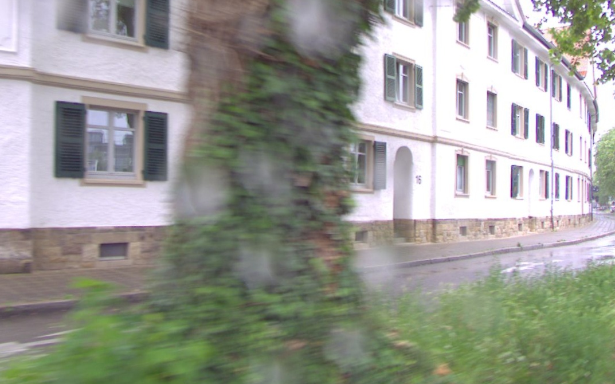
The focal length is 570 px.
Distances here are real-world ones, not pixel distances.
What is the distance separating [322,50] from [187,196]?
105 centimetres

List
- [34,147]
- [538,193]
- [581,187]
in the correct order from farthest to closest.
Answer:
[581,187] → [538,193] → [34,147]

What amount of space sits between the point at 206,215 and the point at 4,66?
9495 mm

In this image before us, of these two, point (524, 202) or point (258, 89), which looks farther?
point (524, 202)

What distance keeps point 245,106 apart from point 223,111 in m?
0.12

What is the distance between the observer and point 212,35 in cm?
290

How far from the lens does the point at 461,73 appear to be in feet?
76.6

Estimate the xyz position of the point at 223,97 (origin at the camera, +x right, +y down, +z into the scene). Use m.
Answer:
(-0.44, -0.48, 2.95)

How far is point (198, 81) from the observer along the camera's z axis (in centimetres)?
313

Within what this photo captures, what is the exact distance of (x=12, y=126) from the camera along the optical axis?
10.5 m

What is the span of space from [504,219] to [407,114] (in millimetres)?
9308

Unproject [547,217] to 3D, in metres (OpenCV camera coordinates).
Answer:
(13.28, 1.37, 33.07)

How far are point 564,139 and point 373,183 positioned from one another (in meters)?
23.4

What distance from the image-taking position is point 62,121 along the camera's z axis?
11.2 metres

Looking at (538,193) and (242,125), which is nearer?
(242,125)

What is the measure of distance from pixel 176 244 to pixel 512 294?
7.06 metres

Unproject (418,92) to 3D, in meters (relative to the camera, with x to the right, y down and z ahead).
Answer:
(3.95, -3.43, 20.90)

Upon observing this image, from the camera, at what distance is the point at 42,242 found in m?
11.0

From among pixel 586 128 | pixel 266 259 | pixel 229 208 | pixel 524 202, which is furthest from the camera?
pixel 586 128

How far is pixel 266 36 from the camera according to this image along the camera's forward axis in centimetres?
285

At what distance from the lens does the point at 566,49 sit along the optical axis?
757 inches

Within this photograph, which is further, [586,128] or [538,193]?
[586,128]

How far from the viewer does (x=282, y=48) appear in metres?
2.96
